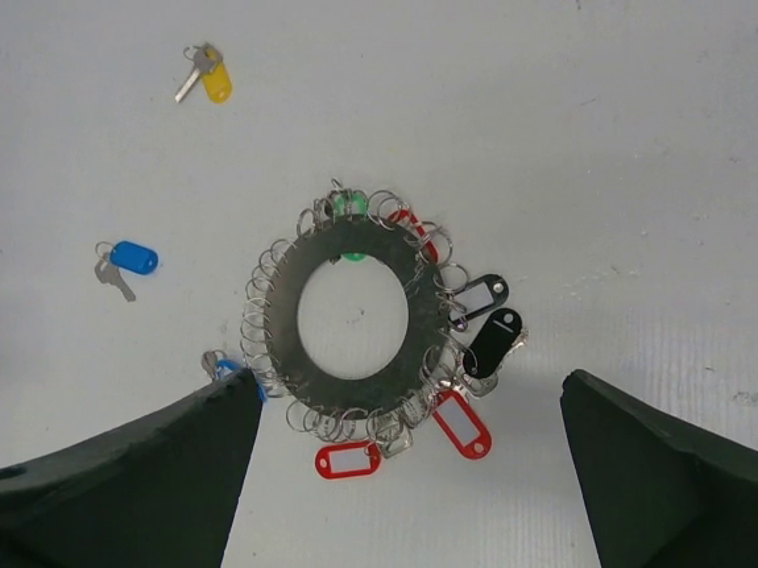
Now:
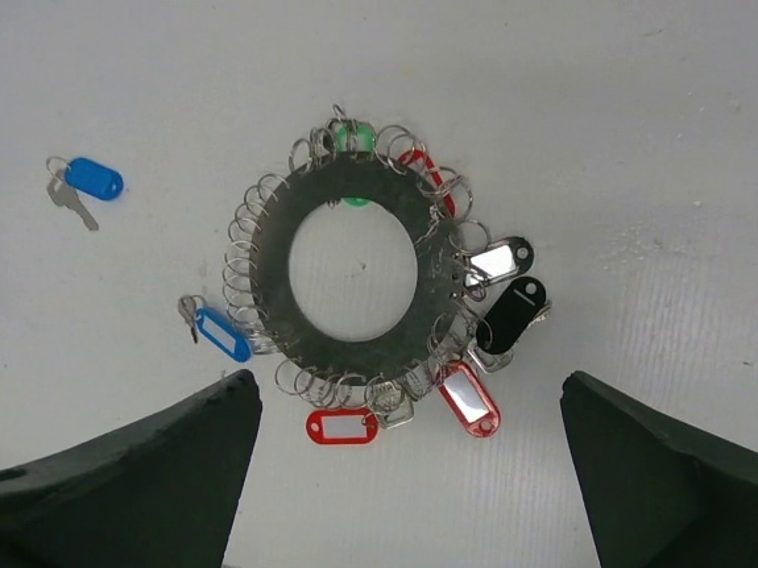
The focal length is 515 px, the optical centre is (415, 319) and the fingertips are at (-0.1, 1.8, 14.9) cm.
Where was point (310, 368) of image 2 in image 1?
[317, 407]
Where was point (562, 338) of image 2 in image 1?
[540, 360]
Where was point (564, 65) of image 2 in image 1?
[519, 131]
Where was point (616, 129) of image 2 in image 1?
[567, 178]
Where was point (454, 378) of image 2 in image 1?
[446, 405]
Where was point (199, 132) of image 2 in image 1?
[222, 211]
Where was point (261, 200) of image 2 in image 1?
[273, 262]
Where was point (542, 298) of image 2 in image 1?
[519, 326]
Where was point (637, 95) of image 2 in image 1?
[581, 149]
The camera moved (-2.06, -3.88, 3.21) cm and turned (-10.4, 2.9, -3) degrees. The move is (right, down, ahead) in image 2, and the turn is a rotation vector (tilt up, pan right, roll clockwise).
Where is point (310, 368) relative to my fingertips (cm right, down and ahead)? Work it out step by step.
Match in image 1: (317, 407)
Lens distortion: small
Corrected for the turn = (317, 407) rotated by (10.4, -2.9, 3) degrees = (289, 307)
Shift in y = 307 - 368 = -61 px
Pixels from centre = 307 - 319 = -12 px
Depth = (focal length · move down - pixels from centre · move ahead) / shift = (515 · (-3.88) - (-12) · 3.21) / (-61) = (-1998.2 - (-38.52)) / (-61) = -1959.68 / (-61) = 32.1 cm
Right of the camera = (x - centre x) · depth / focal length = (310 - 415) · 32.1 / 515 = -6.5 cm
Down from the camera = (y - centre y) · depth / focal length = (368 - 319) · 32.1 / 515 = 3.1 cm
From the fingertips = (right, down, depth) - fingertips = (-6.5, 3.1, 32.1) - (-0.1, 1.8, 14.9) = (-6.4, 1.3, 17.2) cm
Between the fingers? no
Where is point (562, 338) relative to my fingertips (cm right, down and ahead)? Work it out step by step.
Match in image 1: (540, 360)
Lens distortion: small
Corrected for the turn = (540, 360) rotated by (10.4, -2.9, 3) degrees = (513, 272)
Shift in y = 272 - 338 = -66 px
Pixels from centre = 272 - 319 = -47 px
Depth = (focal length · move down - pixels from centre · move ahead) / shift = (515 · (-3.88) - (-47) · 3.21) / (-66) = (-1998.2 - (-150.87)) / (-66) = -1847.33 / (-66) = 28.0 cm
Right of the camera = (x - centre x) · depth / focal length = (562 - 415) · 28.0 / 515 = 8.0 cm
Down from the camera = (y - centre y) · depth / focal length = (338 - 319) · 28.0 / 515 = 1.0 cm
From the fingertips = (right, down, depth) - fingertips = (8.0, 1.0, 28.0) - (-0.1, 1.8, 14.9) = (8.1, -0.8, 13.1) cm
Between the fingers? no
